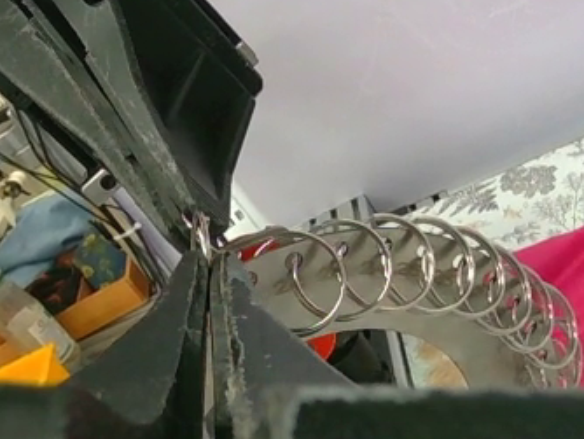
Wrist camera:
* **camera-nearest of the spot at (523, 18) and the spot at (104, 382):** The spot at (104, 382)
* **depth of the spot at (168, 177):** 17.2 centimetres
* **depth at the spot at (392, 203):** 91.3 centimetres
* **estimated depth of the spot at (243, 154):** 86.5 centimetres
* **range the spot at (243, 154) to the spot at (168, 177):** 69.8 centimetres
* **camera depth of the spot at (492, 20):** 77.9 centimetres
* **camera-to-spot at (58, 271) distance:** 99.1 centimetres
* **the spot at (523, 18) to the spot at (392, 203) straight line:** 27.5 centimetres
